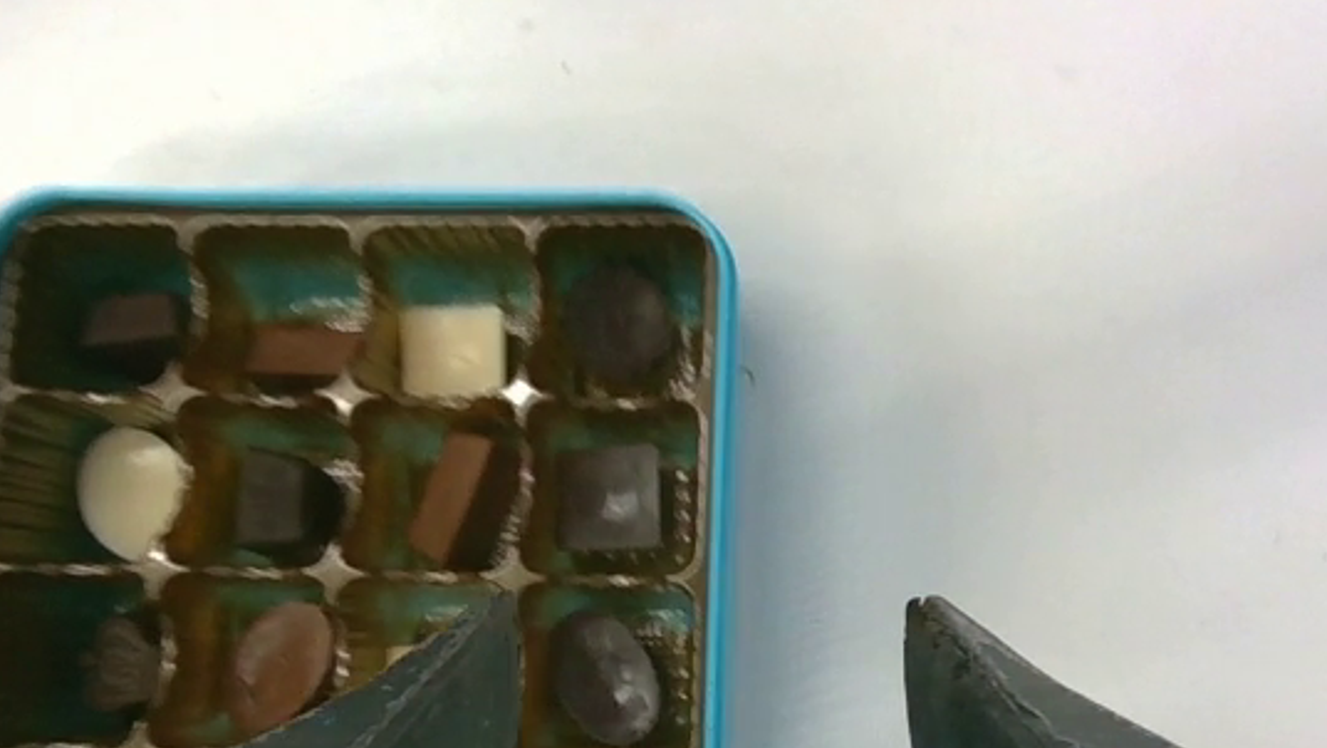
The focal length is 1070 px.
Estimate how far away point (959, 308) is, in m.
0.302
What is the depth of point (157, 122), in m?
0.319
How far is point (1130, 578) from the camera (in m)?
0.291
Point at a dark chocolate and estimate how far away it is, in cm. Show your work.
Pixel: (605, 474)
Edge pixels: (609, 447), (609, 548)
Span in the image = 548 − 447 = 101 px
Physical span ≈ 2.5 cm
Depth = focal length × physical span / span in the image = 1070 × 2.5 / 101 = 26.5 cm
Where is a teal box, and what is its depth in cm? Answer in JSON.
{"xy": [263, 268], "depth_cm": 27.2}
